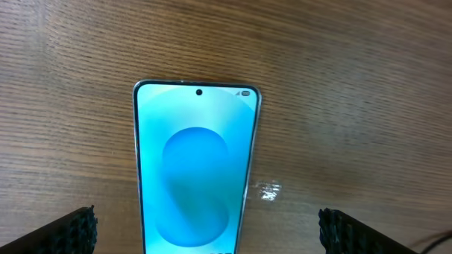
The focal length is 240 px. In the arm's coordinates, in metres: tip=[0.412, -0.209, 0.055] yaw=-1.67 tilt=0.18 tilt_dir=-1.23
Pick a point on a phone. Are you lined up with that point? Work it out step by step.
Phone: pixel (195, 116)
Spot straight below the gripper: (197, 155)
Error right in the image ≈ 0.000 m
Error up in the image ≈ 0.024 m
Image right, in the arm's axes = (cos(yaw), sin(yaw)) = (cos(-1.67), sin(-1.67)) = (-0.099, -0.995)
Image up, in the arm's axes = (-sin(yaw), cos(yaw)) = (0.995, -0.099)
Move = error right · image right + error up · image up = 0.000 · (-0.099, -0.995) + 0.024 · (0.995, -0.099) = (0.024, -0.002) m
Target = tip + move = (0.412, -0.209) + (0.024, -0.002) = (0.436, -0.211) m
Distance to move = √(0.024² + (-0.002)²) = 0.024 m
Lined up (within 0.02 m)? 0.024 ≥ 0.02, so no
